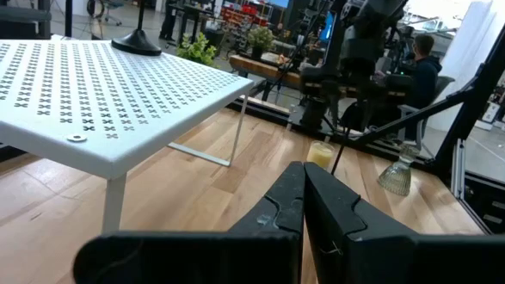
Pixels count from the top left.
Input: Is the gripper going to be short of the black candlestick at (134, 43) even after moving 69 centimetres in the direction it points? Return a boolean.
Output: false
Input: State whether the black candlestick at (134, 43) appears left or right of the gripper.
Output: left
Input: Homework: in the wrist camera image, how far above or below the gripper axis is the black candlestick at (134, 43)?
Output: up by 3.8 centimetres
